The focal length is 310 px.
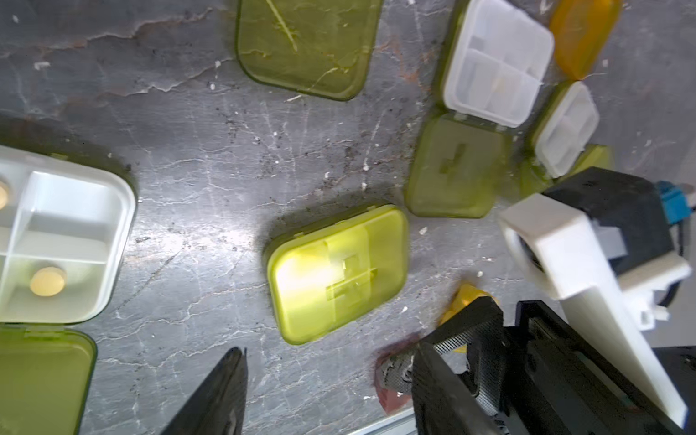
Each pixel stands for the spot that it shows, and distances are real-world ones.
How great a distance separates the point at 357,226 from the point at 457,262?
0.147 meters

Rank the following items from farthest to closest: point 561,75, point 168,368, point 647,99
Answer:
point 647,99 > point 561,75 > point 168,368

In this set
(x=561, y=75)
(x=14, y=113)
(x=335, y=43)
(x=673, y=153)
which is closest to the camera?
(x=14, y=113)

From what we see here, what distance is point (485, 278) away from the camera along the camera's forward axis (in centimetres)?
33.4

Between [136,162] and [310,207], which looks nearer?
[136,162]

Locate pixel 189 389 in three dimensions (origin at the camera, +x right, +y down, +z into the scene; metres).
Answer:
(-0.098, 0.099, 0.191)

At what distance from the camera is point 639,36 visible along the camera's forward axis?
31.6 centimetres

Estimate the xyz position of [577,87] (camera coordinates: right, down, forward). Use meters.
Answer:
(0.192, -0.103, 0.263)

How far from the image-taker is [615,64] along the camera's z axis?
311 mm

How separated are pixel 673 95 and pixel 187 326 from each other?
0.608 m

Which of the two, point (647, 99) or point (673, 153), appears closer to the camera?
point (647, 99)

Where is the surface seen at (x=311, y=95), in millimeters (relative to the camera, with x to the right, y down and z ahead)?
(-20, -62, 159)

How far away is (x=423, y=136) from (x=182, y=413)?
0.633 ft

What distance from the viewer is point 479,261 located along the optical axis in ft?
1.033

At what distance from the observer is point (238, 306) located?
0.187 metres

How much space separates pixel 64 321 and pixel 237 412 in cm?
9.6

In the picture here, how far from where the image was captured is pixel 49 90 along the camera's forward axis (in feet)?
0.346

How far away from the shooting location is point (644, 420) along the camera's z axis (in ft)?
0.393

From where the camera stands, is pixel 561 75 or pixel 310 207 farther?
pixel 561 75

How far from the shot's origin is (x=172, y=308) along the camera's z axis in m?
0.165

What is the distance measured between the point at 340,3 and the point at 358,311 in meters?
0.173

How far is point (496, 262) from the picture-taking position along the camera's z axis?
0.333 metres

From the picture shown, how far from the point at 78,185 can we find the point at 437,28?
0.201 metres
